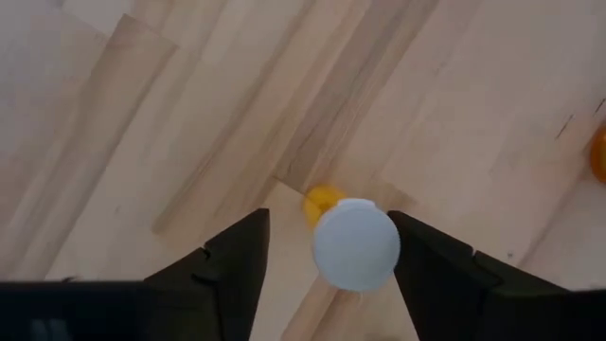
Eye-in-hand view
How about the white cap seen at (356,237), does it exceed 60 mm across? (yes/no)
No.

How much distance separates the camera from the white cap seen at (356,237)? Use mm.
89 mm.

